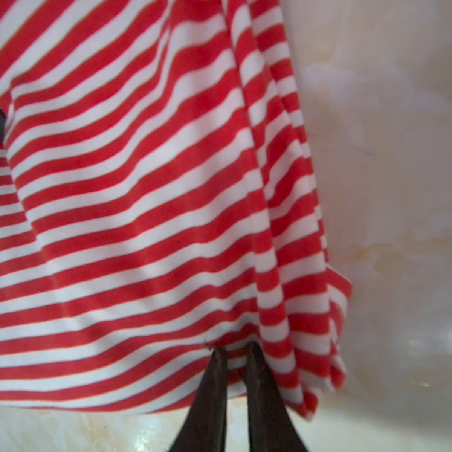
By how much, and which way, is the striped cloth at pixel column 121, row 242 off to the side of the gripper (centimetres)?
4.4 to the left
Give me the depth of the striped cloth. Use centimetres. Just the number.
9.9
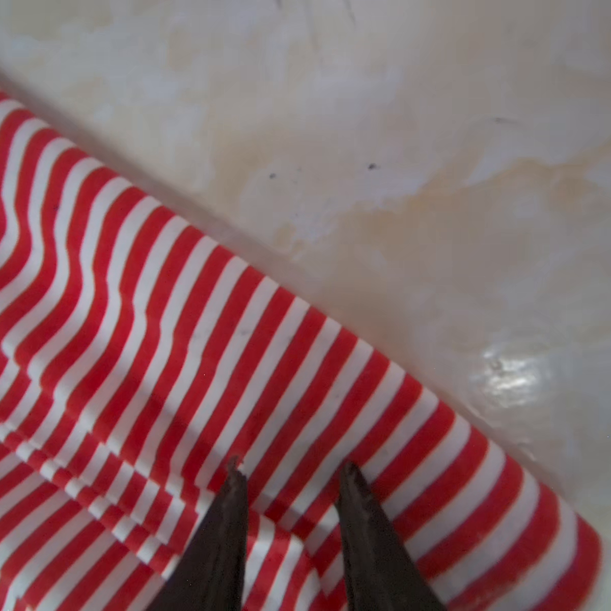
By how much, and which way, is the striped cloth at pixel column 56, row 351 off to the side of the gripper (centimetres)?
7.0 to the left
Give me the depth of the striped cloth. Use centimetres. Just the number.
10.3
